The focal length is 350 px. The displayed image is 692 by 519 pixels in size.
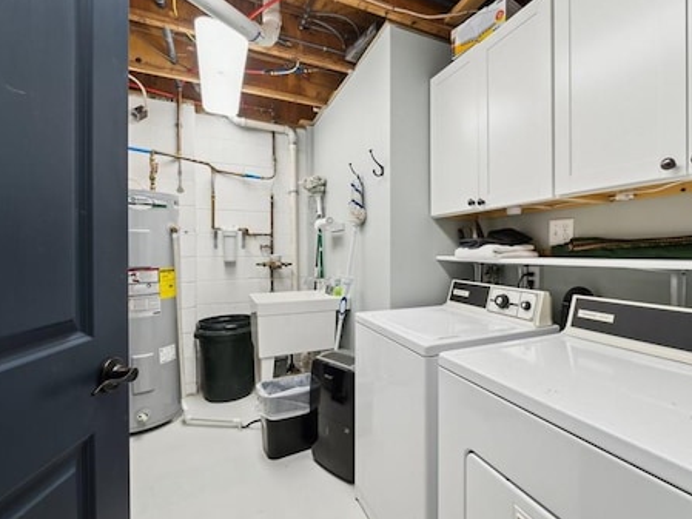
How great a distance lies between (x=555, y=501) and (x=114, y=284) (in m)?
1.12

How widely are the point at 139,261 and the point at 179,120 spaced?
55.0 inches

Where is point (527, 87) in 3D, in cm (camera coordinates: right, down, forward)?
(76, -71, 132)

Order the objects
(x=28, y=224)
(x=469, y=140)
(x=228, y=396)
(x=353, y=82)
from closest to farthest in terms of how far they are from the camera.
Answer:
(x=28, y=224) < (x=469, y=140) < (x=353, y=82) < (x=228, y=396)

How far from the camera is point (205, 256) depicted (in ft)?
11.1

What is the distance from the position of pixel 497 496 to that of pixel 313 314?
1.68m

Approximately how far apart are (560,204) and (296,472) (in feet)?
6.56

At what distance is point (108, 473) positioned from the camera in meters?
0.94

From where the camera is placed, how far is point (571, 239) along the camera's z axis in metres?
1.51

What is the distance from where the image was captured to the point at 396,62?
192cm

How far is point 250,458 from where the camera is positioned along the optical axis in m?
2.23

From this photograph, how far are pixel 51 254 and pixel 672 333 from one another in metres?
1.59

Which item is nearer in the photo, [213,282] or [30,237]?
[30,237]

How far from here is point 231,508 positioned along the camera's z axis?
1.82 metres

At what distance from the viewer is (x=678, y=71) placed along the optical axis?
0.84 m

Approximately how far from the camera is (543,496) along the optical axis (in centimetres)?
72

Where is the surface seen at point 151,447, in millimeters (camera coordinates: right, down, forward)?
(-1212, 1194, 2434)

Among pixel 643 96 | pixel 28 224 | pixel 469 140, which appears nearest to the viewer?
pixel 28 224

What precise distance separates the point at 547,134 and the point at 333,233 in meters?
1.96

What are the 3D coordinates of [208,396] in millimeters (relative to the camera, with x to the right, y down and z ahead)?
(-1085, 1111, 3036)

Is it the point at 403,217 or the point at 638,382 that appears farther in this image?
the point at 403,217

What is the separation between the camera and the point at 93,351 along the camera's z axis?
875 millimetres

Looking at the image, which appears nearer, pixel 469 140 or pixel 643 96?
pixel 643 96
